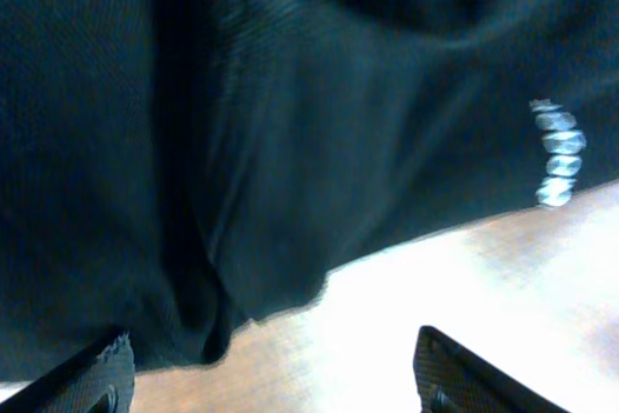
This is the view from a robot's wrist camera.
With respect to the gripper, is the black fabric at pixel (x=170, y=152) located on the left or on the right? left
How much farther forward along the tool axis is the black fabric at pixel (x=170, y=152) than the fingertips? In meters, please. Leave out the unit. 0.037
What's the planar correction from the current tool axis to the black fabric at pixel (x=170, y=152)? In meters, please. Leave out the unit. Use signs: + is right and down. -0.030, -0.039
